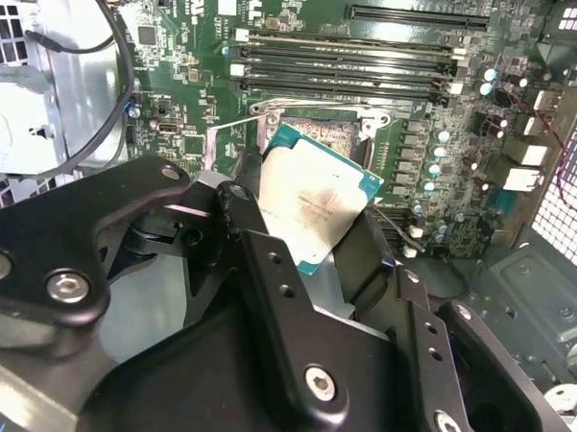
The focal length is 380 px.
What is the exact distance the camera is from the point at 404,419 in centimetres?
7.0

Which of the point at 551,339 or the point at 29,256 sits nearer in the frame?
the point at 29,256

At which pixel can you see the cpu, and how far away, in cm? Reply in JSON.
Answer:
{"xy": [311, 206], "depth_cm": 14.6}

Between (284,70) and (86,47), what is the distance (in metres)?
0.141

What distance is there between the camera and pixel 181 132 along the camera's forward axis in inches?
11.13

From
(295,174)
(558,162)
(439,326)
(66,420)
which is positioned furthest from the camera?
(558,162)

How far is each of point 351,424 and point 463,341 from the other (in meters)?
0.054

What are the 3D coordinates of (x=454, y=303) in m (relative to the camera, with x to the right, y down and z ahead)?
(0.050, 0.027, 0.115)

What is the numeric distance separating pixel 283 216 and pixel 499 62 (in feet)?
0.721

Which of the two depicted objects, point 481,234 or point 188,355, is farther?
point 481,234

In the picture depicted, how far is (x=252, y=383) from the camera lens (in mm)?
65

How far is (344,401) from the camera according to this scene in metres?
0.062

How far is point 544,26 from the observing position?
10.15 inches

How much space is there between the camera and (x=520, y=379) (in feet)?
0.307

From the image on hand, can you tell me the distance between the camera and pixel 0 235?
0.062m

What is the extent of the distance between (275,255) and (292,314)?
18mm

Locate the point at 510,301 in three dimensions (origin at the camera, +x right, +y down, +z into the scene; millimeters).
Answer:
(155, 60, 266)

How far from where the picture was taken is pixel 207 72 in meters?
0.263
